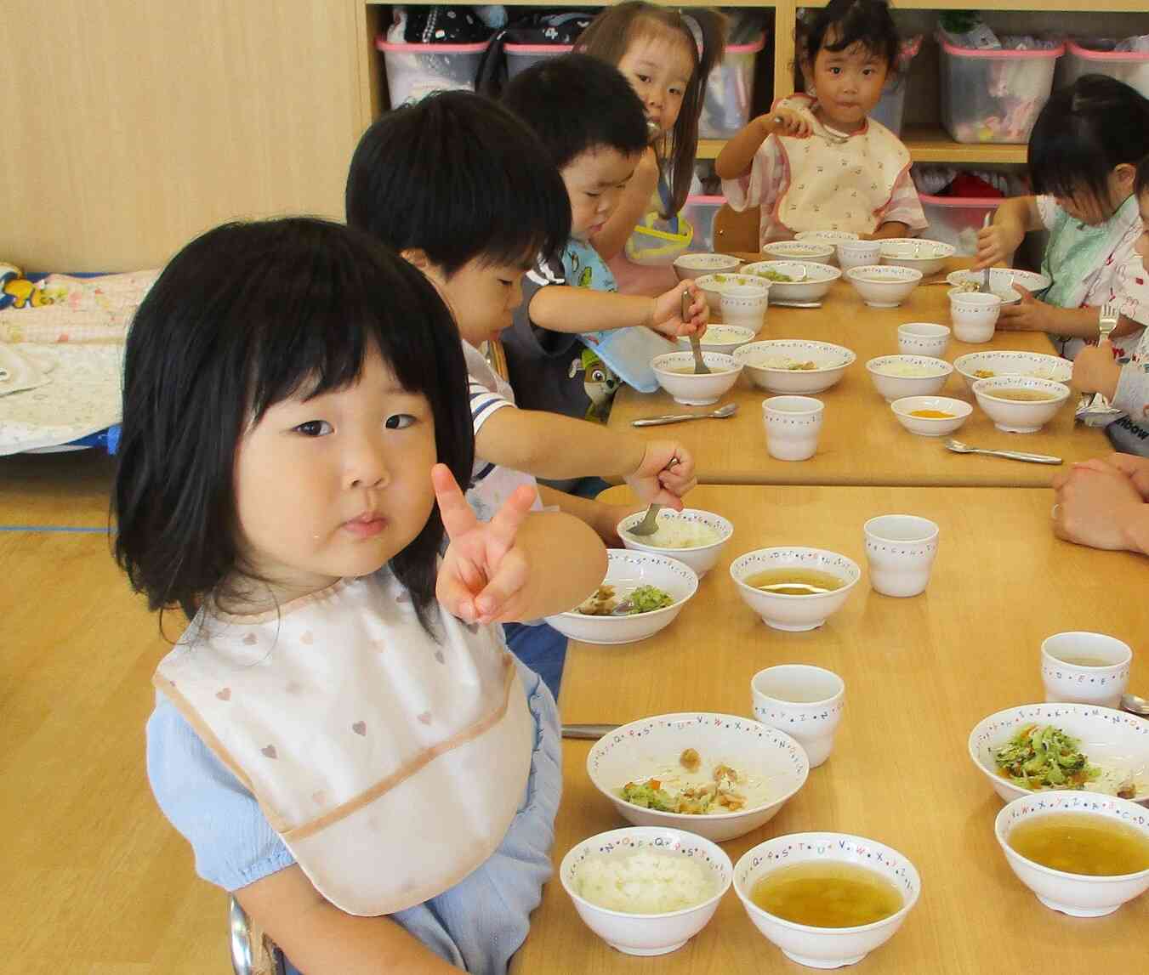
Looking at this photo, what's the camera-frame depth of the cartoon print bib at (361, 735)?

1.382 meters

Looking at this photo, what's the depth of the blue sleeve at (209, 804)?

1.350 meters

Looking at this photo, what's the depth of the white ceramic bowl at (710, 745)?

1.535 meters

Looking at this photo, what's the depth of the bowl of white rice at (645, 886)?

1.365 meters

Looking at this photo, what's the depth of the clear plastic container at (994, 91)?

4.006 meters

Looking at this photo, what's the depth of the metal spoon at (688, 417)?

2.333 meters

